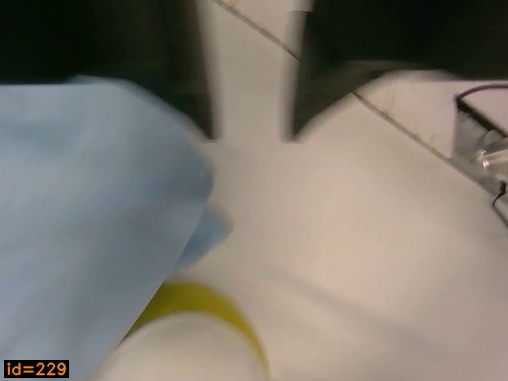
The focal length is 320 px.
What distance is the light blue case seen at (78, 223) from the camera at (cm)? 23.7 centimeters
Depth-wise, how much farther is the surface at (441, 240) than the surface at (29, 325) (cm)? 21.0 centimeters
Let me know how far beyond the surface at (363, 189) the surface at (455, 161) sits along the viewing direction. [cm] 8.6 centimeters
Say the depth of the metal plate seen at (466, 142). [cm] 48.0 centimeters
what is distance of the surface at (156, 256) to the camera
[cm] 24.8 centimeters
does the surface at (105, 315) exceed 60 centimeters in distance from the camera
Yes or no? no
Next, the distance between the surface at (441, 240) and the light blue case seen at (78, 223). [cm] 42.0 centimeters
